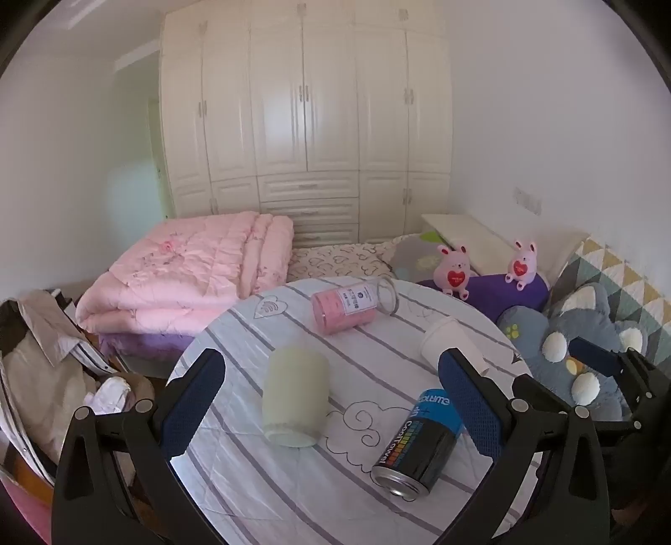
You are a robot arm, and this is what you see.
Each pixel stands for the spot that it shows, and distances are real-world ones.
Going straight from pixel (369, 84) to pixel (277, 264) covers 1.50 m.
Relative to the camera, pixel (198, 105) sits at a depth of 1.47 m.
Between pixel (529, 206) and pixel (240, 179), the more distant from the lens is pixel (240, 179).
The depth gap between pixel (277, 264) and the farther pixel (369, 84) is 0.38 m.
The actual distance between pixel (304, 188) and pixel (240, 179) is close to 0.51 m.
The direct distance between pixel (529, 206) and pixel (198, 105) works out to 2.32 m.
The distance between the lens and pixel (229, 71) is 1.37 m.
Seen from the camera, pixel (304, 188) lies at a depth of 1.88 m.
